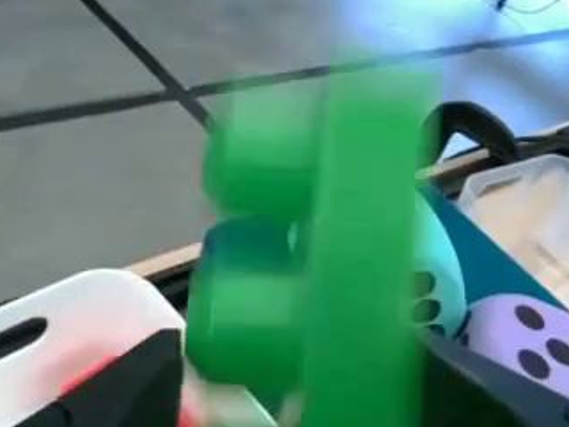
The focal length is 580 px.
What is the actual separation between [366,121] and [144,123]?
2003 millimetres

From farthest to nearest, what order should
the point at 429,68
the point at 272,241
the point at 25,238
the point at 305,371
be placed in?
the point at 429,68 > the point at 25,238 > the point at 272,241 > the point at 305,371

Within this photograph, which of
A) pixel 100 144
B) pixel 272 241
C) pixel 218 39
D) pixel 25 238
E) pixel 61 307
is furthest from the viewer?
pixel 218 39

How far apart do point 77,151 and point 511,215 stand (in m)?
1.536

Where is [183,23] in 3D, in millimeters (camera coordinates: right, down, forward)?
(-469, -868, 2680)

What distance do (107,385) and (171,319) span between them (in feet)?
0.551

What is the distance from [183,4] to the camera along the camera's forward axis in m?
2.851

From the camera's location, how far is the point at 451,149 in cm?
61.8

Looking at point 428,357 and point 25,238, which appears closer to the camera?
point 428,357

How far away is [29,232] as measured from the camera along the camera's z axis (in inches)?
58.19

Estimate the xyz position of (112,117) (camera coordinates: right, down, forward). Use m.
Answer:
(-0.596, -0.329, 1.976)

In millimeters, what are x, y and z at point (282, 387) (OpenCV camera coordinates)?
(0, 28, 92)

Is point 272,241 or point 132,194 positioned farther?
point 132,194

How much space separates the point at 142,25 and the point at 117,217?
126.9 cm

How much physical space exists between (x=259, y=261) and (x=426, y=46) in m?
3.339

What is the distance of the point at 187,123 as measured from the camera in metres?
2.080

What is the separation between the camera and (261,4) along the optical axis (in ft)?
10.180

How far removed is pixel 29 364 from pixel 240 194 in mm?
193

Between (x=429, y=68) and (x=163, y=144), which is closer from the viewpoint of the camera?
(x=163, y=144)

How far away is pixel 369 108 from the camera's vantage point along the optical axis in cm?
9.3

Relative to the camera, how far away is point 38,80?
2.035 meters

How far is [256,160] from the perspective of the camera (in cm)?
9.9

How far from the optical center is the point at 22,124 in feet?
5.957
